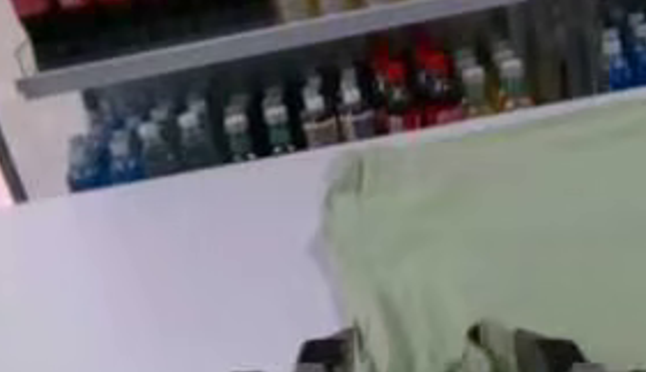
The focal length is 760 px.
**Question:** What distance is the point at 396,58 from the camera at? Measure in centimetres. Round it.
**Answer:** 138

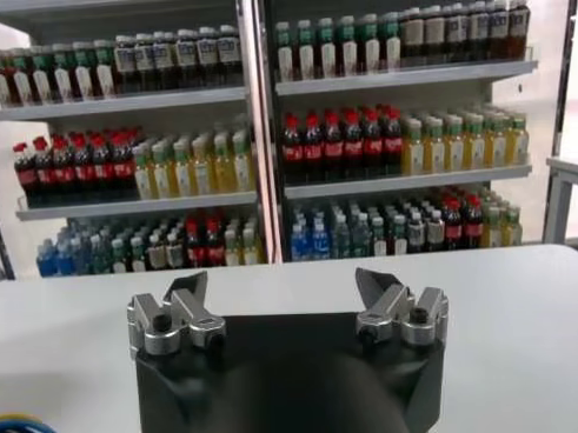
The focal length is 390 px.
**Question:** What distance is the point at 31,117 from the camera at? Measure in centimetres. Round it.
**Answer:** 131

